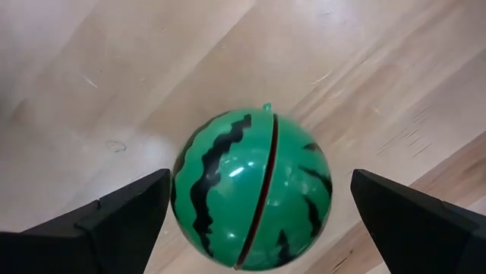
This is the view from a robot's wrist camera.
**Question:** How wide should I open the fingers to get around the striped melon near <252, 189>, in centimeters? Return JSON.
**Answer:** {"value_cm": 6.4}

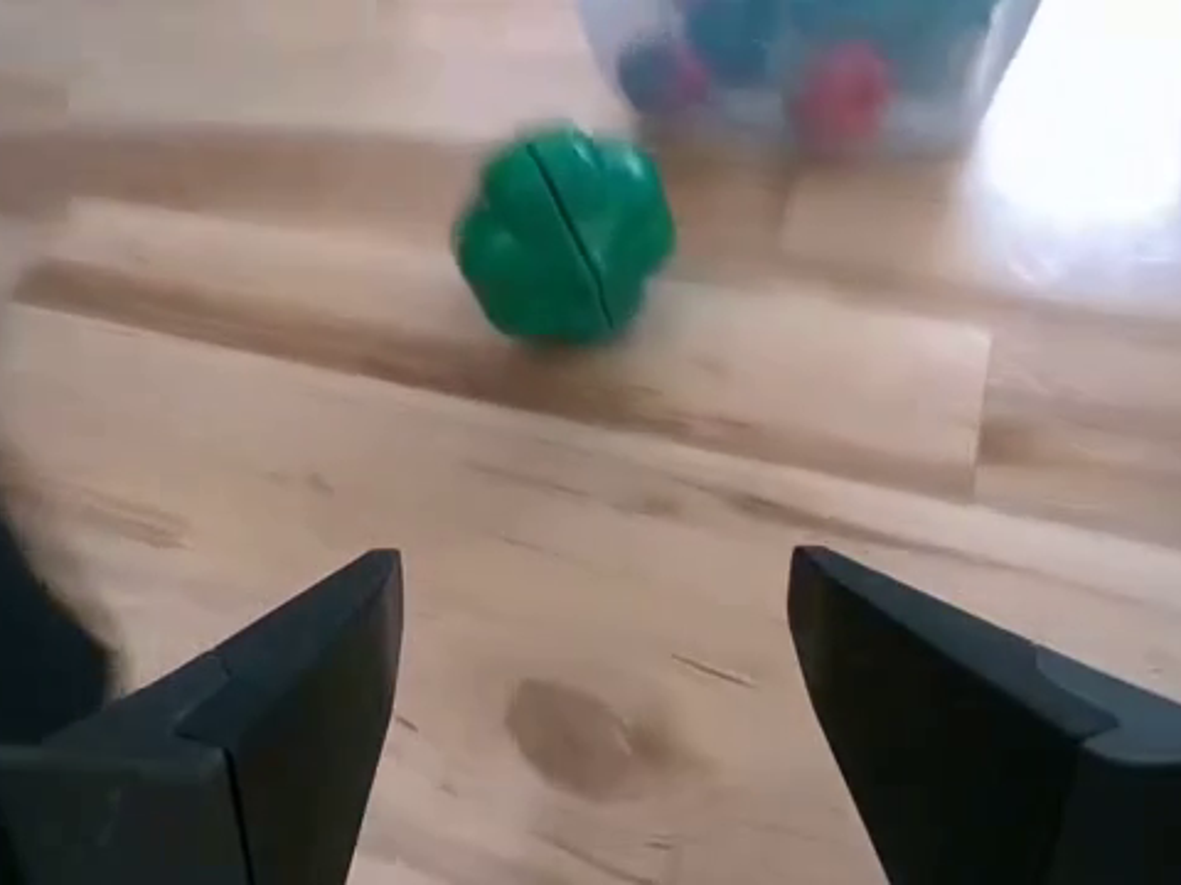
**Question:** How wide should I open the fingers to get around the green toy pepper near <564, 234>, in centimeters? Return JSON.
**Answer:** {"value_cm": 4.1}

